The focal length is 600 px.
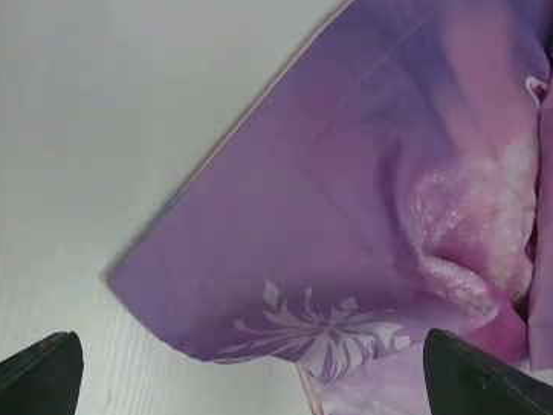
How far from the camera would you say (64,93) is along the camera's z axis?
304 mm

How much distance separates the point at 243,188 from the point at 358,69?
117mm

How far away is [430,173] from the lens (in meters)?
0.435

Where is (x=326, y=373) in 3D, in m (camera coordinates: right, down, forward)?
(0.029, 0.097, 0.343)

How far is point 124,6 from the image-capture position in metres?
0.320

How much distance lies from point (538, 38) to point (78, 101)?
1.243ft

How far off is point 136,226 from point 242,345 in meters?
0.102

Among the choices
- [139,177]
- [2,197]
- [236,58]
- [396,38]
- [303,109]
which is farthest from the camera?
[396,38]

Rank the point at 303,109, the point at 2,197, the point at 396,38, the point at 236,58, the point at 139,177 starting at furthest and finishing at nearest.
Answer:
the point at 396,38
the point at 303,109
the point at 236,58
the point at 139,177
the point at 2,197

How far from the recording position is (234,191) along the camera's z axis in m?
0.360

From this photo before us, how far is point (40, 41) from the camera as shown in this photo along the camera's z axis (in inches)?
11.68

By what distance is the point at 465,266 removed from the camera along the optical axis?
476 millimetres

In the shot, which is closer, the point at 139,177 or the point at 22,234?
the point at 22,234

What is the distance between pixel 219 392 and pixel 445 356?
25.7 centimetres

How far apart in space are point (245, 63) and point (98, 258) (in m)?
0.144

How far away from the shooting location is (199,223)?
348mm

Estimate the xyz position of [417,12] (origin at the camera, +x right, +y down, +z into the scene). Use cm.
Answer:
(9.8, -13.4, 43.4)

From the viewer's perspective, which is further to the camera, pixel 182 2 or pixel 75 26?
pixel 182 2

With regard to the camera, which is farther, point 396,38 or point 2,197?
point 396,38

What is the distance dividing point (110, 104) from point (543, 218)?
366 millimetres

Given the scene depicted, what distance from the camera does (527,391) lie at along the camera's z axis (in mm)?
100

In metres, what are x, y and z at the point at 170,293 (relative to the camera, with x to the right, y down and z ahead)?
(-0.061, 0.050, 0.339)

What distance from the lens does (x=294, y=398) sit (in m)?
0.394
